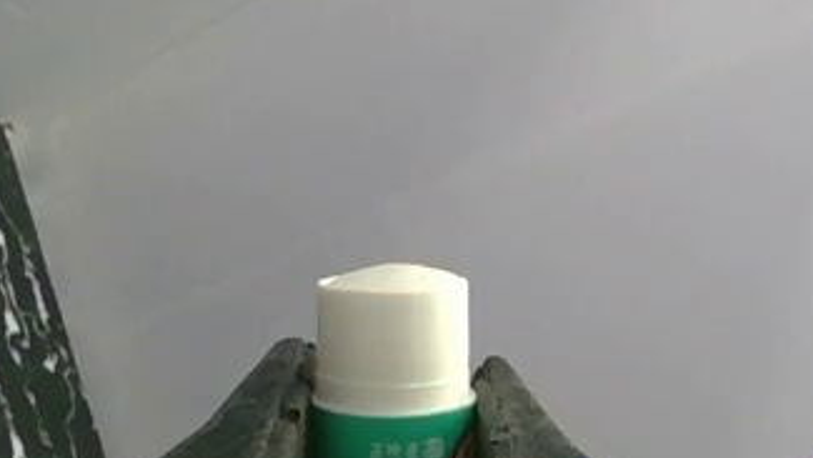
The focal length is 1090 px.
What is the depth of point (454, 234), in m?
0.853
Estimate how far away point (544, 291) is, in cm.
82.1
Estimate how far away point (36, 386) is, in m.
0.836
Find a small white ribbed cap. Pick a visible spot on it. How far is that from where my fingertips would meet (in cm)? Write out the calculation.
Where the fingertips would meet: pixel (393, 375), depth ≈ 14.9 cm
Small white ribbed cap: pixel (388, 366), depth ≈ 11.8 cm
Ahead = object depth - fingertip depth = 11.8 - 14.9 = -3.1 cm
Right of the fingertips ≈ 0.0 cm
Down from the fingertips ≈ -0.5 cm
Total distance = sqrt(ahead^2 + right^2 + down^2) = sqrt((-3.1)^2 + 0.0^2 + (-0.5)^2) = 3.1 cm
